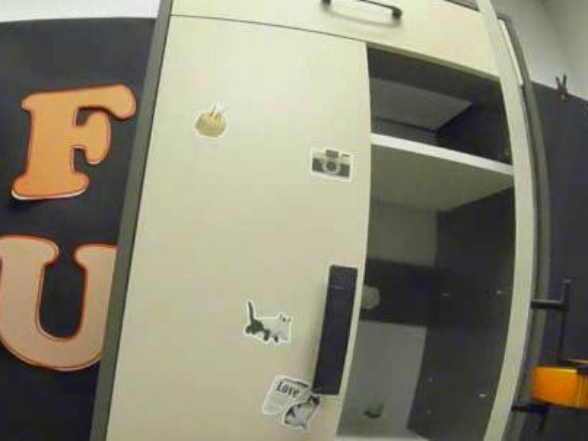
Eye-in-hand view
Input: Need depth of point (43, 18) from the camera. In mm, please.
Output: 1062 mm
Input: For my depth test, please say which of point (13, 86) and point (419, 8) is the farther object.
Output: Point (13, 86)
Input: which one closer to camera, point (295, 231) or point (18, 332)?
Output: Point (295, 231)
Input: Now find how far point (43, 18) is from point (13, 86). In mm, please.
Output: 276 mm
Input: At what distance from the camera does point (45, 370) appear (mm)?
Output: 886 mm
Input: How far off is point (162, 294) from whoever took this picture (mm)?
Output: 486 mm
Input: In three-dimensional space, how far apart are point (18, 332) and point (162, 294) (mm)?
Output: 644 mm
